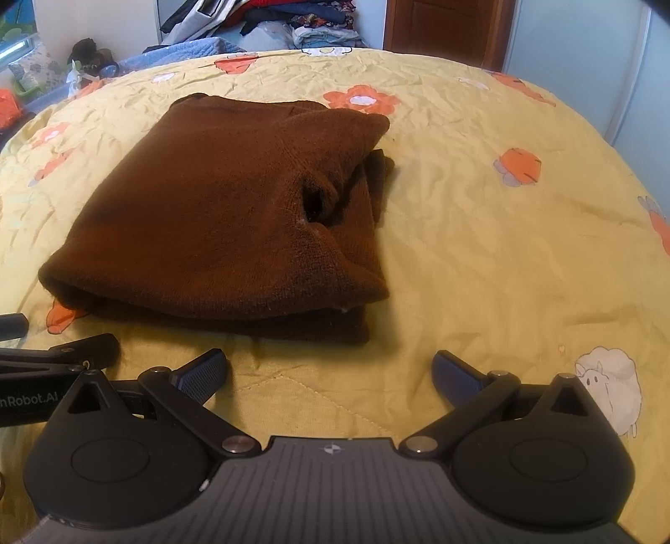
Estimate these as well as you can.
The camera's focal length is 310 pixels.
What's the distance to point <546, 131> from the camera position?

13.4 inches.

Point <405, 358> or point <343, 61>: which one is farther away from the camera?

Point <343, 61>.

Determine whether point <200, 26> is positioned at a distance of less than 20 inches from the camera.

No.

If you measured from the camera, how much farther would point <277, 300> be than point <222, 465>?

3.1 inches.

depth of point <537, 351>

5.7 inches.

